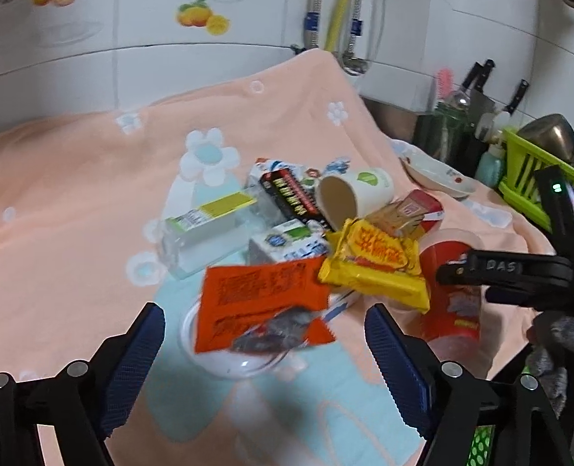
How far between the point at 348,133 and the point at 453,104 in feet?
1.18

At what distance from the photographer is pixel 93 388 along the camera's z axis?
6.3 centimetres

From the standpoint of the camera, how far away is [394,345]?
9.1 centimetres

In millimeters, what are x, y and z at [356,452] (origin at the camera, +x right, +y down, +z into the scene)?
(54, 160, 174)

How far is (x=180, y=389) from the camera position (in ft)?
0.65

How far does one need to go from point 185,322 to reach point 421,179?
502mm

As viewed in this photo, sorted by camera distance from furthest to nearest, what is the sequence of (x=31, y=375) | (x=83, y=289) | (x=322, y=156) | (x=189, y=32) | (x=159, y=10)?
(x=322, y=156), (x=189, y=32), (x=159, y=10), (x=83, y=289), (x=31, y=375)

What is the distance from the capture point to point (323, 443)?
180 millimetres

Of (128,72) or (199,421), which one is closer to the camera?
(199,421)

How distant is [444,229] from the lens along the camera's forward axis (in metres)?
0.29

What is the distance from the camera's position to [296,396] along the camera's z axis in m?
0.21

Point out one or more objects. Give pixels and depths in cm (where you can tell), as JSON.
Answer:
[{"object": "peach flowered towel", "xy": [42, 229], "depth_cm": 30.4}, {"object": "white paper cup", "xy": [353, 198], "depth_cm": 31.5}, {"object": "orange wrapper", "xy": [263, 303], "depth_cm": 22.8}, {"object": "clear bottle", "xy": [209, 229]}, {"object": "yellow wrapper", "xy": [375, 264], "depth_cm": 23.2}]

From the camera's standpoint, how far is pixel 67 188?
327mm

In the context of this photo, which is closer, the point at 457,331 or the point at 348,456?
the point at 348,456

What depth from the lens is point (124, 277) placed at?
11.09 inches

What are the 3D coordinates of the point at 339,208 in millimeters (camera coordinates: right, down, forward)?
(61, -28, 345)

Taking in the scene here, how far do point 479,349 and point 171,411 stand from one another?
29.7cm

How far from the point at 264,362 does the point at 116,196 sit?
30.7cm
